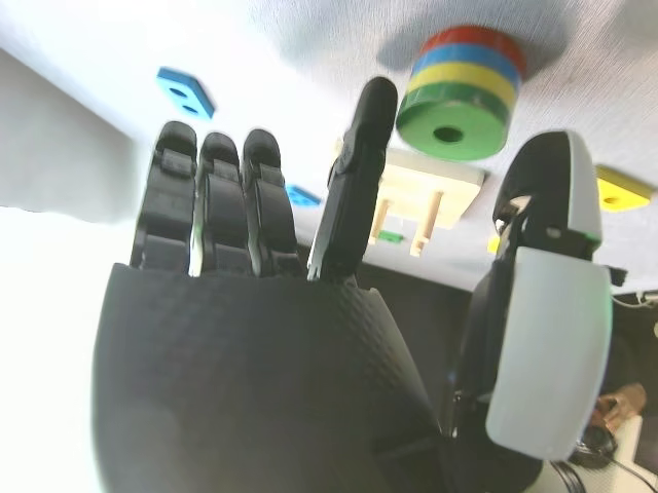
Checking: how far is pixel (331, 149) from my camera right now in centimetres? ~28.1cm
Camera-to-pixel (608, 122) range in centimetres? ~15.5cm
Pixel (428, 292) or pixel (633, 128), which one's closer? Pixel (633, 128)
